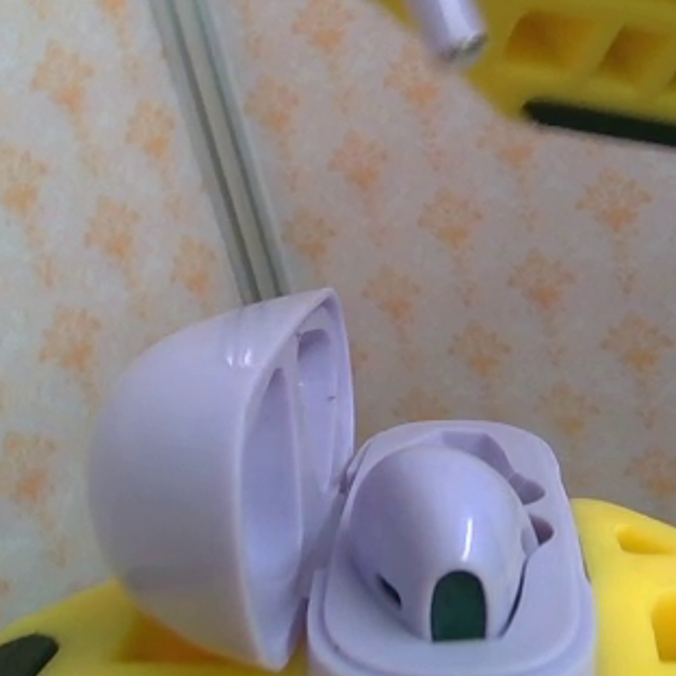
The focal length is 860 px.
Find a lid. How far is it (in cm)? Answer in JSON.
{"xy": [224, 430], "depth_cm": 5.8}
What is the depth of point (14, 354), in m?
0.582
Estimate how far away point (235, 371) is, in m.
0.063
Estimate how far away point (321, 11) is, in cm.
70.7
